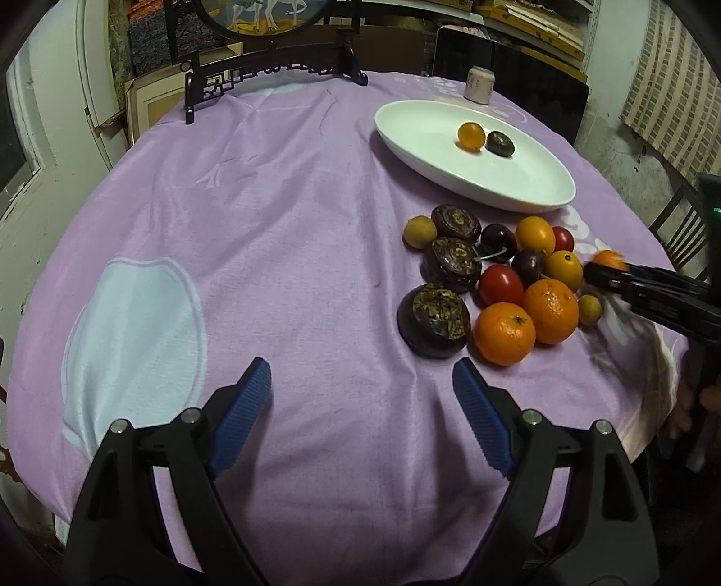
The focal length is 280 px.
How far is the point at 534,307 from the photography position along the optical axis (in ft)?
0.484

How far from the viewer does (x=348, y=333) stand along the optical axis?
15.2 centimetres

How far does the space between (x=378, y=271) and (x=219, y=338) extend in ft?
0.353

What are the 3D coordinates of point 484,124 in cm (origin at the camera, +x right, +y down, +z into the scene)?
(19.0, -24.9, 34.2)

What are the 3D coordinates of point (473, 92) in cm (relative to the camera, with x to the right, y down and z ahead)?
(26.2, -44.8, 48.6)

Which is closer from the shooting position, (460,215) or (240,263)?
(240,263)

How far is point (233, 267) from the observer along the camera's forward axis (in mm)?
169

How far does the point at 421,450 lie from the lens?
113 mm

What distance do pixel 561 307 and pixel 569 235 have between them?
10.1 centimetres

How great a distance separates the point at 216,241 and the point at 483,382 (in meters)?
0.192

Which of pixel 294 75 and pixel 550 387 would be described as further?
pixel 294 75

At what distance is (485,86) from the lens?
460 millimetres

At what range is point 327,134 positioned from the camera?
298mm

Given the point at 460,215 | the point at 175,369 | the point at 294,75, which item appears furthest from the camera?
the point at 294,75

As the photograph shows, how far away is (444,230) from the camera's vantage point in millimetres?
194

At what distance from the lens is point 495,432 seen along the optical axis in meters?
0.070

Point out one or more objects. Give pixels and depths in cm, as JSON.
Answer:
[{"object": "dark round fruit", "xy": [434, 321], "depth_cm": 13.9}]

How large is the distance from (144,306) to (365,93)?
1.673 feet
